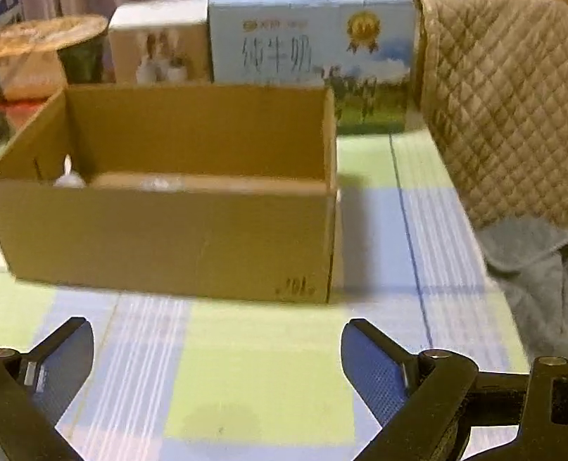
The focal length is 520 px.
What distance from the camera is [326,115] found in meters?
0.552

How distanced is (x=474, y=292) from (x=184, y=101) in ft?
1.258

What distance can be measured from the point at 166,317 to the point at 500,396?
42.4cm

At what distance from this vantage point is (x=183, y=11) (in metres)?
0.648

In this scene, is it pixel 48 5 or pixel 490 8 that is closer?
pixel 490 8

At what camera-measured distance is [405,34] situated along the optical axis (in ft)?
2.132

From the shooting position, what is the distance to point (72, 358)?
0.109 metres

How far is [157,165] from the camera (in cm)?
65.3

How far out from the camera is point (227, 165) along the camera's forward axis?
64.6 centimetres

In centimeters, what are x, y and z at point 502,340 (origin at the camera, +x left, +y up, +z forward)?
(-20.5, -10.3, 45.6)

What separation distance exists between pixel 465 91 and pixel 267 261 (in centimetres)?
51.0

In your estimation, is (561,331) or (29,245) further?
(561,331)

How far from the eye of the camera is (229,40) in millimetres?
638

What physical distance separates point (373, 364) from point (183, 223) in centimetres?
34.5

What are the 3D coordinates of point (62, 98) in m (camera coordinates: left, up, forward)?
(0.265, 0.159, 0.584)

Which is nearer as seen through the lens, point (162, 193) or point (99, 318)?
point (162, 193)

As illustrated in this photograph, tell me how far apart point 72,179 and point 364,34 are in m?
0.418

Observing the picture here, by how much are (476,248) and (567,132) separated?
42.8 cm

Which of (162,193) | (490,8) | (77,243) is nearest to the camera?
(162,193)

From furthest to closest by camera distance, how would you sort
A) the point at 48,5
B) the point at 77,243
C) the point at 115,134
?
the point at 48,5
the point at 115,134
the point at 77,243

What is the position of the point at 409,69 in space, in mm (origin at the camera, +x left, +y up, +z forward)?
(-176, 216, 684)

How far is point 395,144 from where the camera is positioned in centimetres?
73.1

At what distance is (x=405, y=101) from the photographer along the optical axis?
0.716 meters
